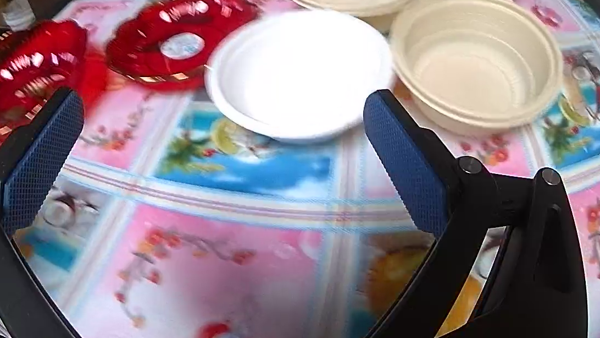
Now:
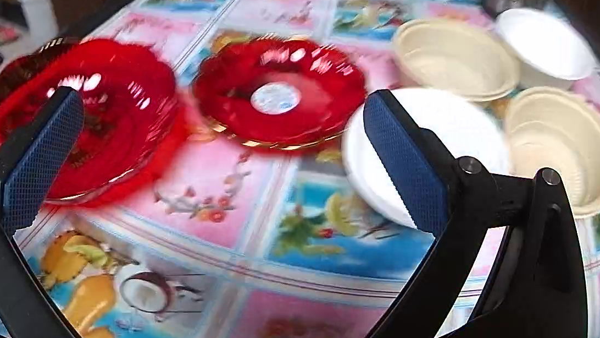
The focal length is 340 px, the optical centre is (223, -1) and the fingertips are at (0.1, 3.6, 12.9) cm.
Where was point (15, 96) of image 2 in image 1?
out of view
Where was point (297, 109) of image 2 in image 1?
[201, 52]
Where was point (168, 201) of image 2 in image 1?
[84, 138]
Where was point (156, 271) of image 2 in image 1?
[68, 193]
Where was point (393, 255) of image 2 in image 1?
[272, 173]
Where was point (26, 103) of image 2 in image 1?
out of view
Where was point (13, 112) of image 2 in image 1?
out of view
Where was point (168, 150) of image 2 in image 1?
[89, 99]
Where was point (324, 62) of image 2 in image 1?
[225, 8]
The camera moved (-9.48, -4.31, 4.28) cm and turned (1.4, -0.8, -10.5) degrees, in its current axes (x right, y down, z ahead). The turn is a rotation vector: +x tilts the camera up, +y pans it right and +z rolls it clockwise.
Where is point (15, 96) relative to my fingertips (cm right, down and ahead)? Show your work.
In image 1: out of view, so can't triangulate
Depth ~ 27.8 cm
Right of the camera ~ -20.4 cm
Down from the camera ~ 9.5 cm
Offset = (right, down, depth) - fingertips = (-20.4, 9.5, 27.8) - (0.1, 3.6, 12.9) = (-20.5, 5.9, 14.9) cm
Would closing now pinch that exact spot? no
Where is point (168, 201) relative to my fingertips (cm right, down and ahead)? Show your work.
In image 1: (84, 138)
Lens distortion: too large to triangulate
Depth ~ 20.8 cm
Right of the camera ~ -3.9 cm
Down from the camera ~ 14.3 cm
Offset = (right, down, depth) - fingertips = (-3.9, 14.3, 20.8) - (0.1, 3.6, 12.9) = (-4.0, 10.7, 7.9) cm
Would closing now pinch that exact spot? no
